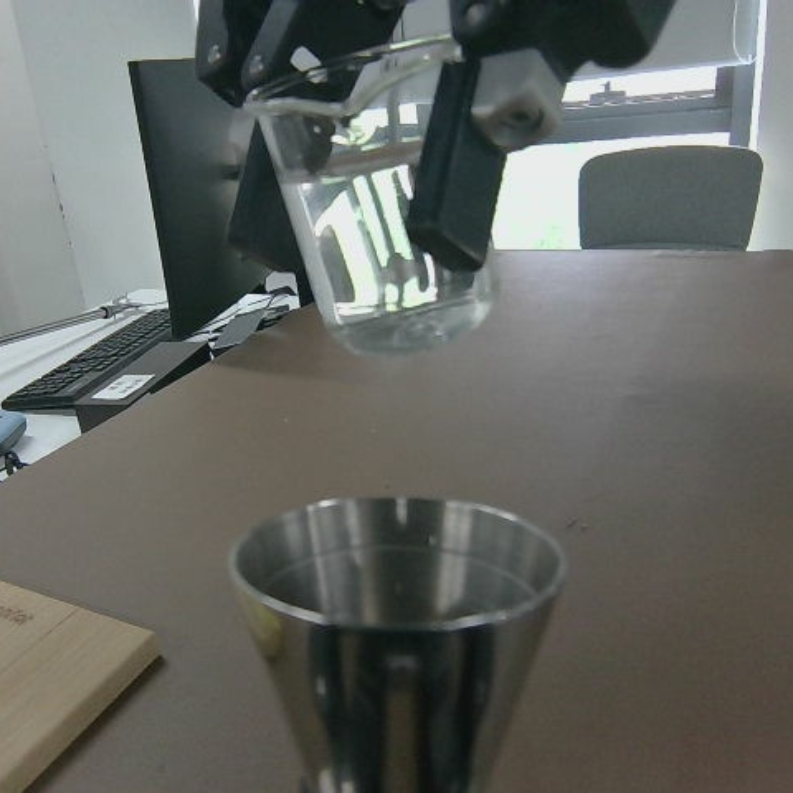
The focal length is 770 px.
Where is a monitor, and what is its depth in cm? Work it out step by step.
Location: (192, 132)
Edge pixels: (184, 59), (226, 309)
Span in pixels = sqrt((226 - 184)^2 + (309 - 59)^2) = 254 px
Real span ≈ 31.4 cm
Distance = focal length * real span / span in pixels = 770 * 31.4 / 254 = 95.2 cm
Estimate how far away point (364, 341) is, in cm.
17.2
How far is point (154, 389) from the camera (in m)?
1.00
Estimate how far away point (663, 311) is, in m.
0.93
